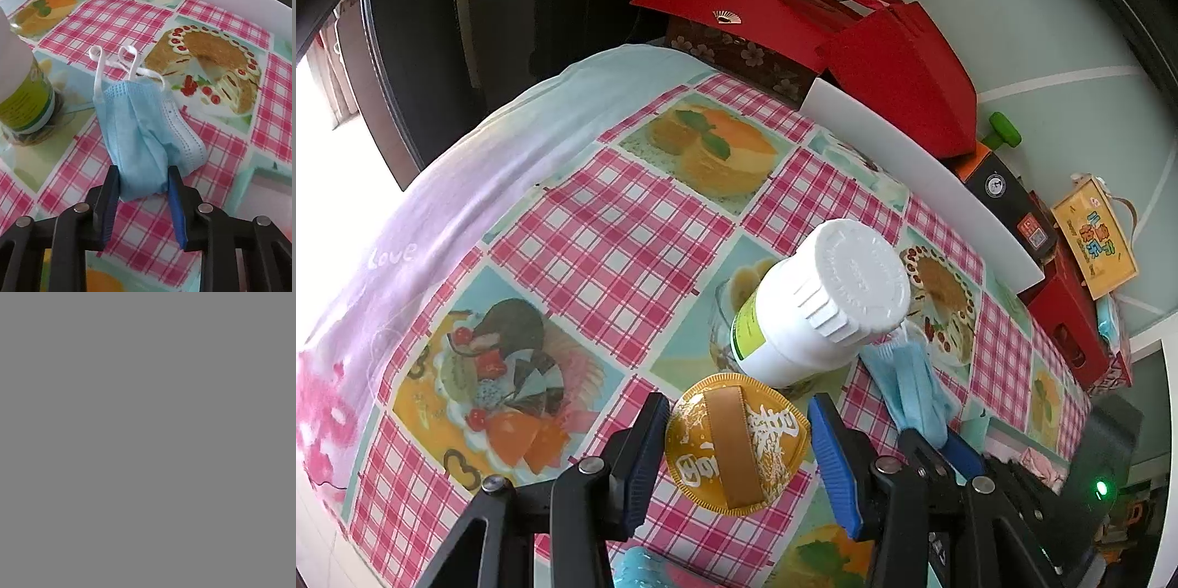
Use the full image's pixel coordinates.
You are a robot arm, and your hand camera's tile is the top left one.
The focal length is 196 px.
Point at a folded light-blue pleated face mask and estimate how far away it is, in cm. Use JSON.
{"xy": [140, 131], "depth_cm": 12.7}
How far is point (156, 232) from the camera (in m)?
0.116
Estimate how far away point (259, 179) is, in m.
0.121
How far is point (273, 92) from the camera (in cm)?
16.2
